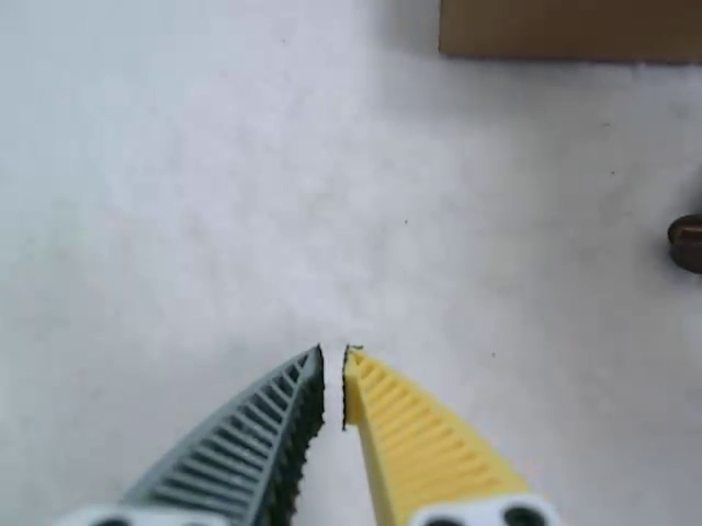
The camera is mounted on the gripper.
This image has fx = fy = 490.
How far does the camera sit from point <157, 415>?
16 cm.
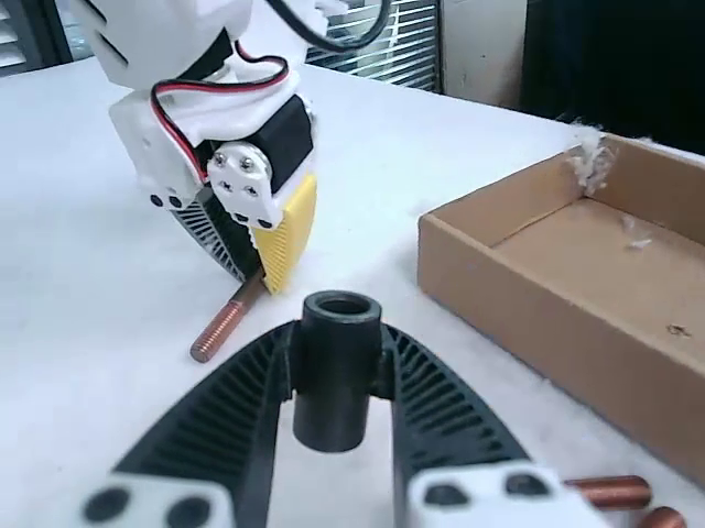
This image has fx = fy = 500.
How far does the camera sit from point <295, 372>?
12 cm.
